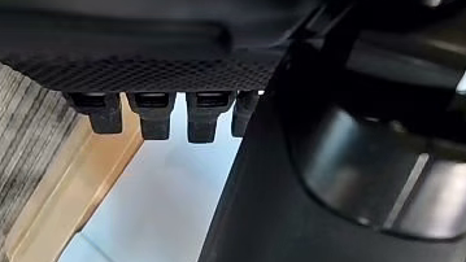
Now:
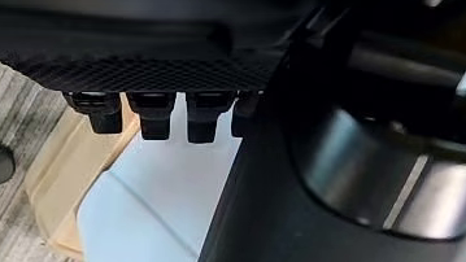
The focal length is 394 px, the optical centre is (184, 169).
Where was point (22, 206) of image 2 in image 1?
out of view
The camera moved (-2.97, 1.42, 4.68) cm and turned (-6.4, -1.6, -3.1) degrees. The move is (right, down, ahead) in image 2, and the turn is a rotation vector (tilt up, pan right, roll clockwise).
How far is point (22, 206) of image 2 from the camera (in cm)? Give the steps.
Same point in image 1: out of view, so can't triangulate
Depth ≈ 59.8 cm
